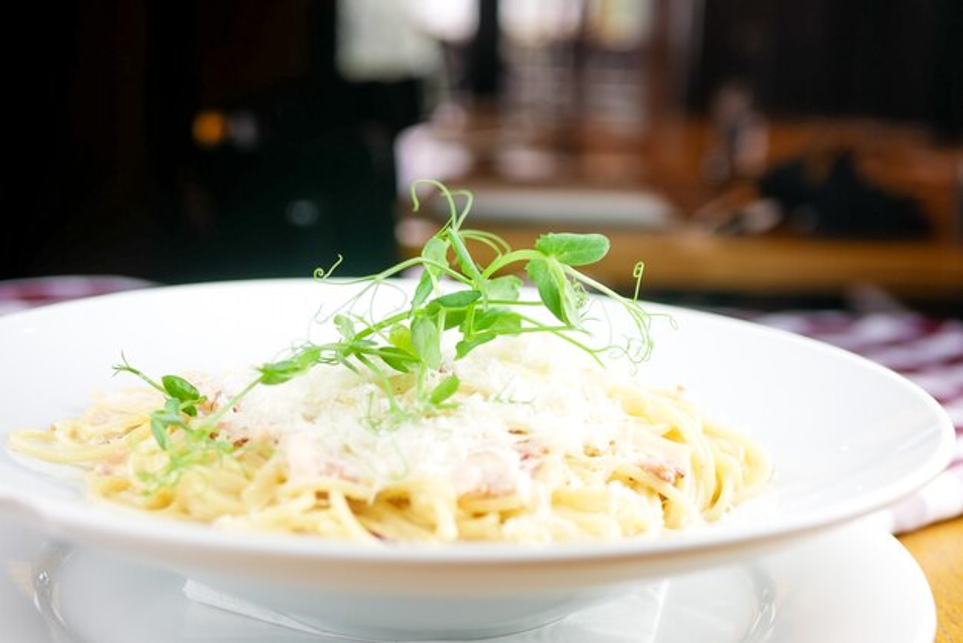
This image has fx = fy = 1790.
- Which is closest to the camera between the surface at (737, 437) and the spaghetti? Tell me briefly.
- The spaghetti is closest.
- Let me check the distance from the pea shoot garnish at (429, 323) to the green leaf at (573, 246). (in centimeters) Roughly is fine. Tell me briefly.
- Somewhere around 5 cm.
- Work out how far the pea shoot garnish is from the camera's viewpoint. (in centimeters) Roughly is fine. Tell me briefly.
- Roughly 45 cm.
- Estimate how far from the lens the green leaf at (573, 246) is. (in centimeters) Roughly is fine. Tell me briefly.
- Roughly 48 cm.
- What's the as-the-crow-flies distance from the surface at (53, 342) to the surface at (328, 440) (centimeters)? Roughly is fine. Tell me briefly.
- I get 12 cm.
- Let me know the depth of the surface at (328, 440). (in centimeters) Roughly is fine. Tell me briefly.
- Maybe 42 cm.
